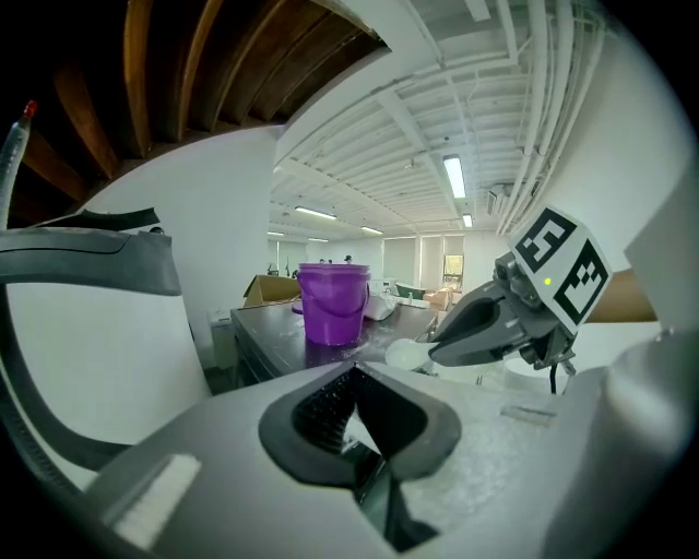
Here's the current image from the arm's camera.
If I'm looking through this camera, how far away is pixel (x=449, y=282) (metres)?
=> Roughly 4.16 m.
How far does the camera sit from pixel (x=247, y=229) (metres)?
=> Roughly 1.32 m.
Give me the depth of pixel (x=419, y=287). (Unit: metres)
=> Roughly 4.44 m.
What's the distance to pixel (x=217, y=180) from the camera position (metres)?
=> Roughly 1.01 m.
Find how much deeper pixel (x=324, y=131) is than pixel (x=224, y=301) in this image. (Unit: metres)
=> Roughly 0.30 m.
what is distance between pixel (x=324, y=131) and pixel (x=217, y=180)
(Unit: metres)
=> Roughly 1.32 m.
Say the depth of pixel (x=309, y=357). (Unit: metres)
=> Roughly 0.27 m.
